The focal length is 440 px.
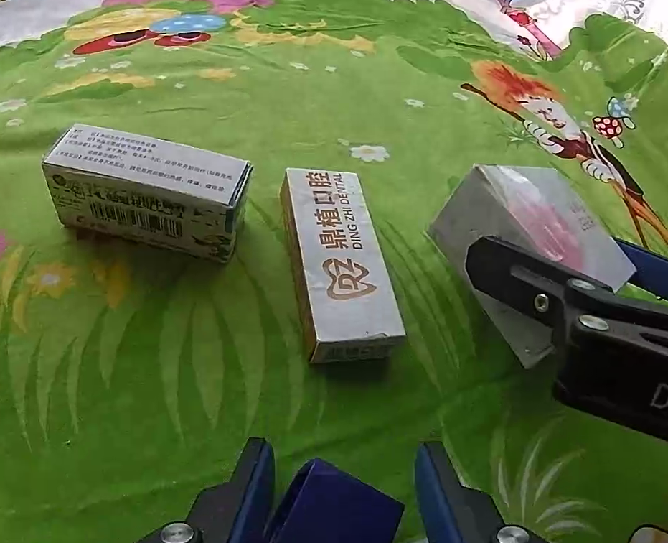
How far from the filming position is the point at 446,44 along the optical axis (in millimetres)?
355

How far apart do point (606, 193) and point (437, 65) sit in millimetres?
162

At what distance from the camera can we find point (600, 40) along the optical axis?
374 mm

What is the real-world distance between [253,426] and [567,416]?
0.124 meters

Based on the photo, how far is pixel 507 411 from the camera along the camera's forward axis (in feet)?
0.492

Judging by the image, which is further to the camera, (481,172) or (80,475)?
(481,172)

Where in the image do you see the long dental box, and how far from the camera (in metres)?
(345,263), 0.152 metres

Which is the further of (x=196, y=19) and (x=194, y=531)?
(x=196, y=19)

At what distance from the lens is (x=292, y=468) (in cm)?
12.2

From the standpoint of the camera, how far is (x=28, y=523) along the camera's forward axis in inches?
3.49

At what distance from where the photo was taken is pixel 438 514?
8.3 cm

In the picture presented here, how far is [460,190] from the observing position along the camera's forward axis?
15.1 centimetres

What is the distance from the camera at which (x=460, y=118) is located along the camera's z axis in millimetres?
272

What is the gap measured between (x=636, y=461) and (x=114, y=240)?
0.238 metres

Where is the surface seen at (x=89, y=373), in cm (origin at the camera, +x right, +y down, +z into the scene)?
(-7.8, 3.0, 12.2)

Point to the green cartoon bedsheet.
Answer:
(62,383)

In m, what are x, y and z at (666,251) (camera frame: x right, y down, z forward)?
(0.245, -0.024, 0.260)

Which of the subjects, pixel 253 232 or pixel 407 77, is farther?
pixel 407 77

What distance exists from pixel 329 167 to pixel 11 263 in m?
0.144
